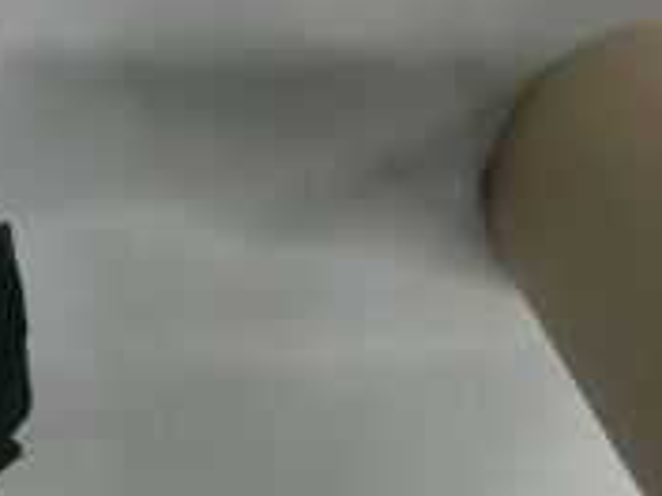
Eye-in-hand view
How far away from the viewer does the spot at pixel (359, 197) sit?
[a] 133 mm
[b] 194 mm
[a] 133 mm
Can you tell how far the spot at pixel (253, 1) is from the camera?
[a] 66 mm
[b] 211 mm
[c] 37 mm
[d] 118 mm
[d] 118 mm
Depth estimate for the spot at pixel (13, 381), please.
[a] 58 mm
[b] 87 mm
[b] 87 mm
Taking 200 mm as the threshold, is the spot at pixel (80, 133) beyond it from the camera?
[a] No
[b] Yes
[a] No
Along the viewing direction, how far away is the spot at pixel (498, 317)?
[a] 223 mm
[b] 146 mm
[b] 146 mm
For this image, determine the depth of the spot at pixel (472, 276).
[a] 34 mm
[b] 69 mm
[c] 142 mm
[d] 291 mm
[c] 142 mm
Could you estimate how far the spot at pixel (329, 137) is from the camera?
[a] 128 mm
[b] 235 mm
[a] 128 mm
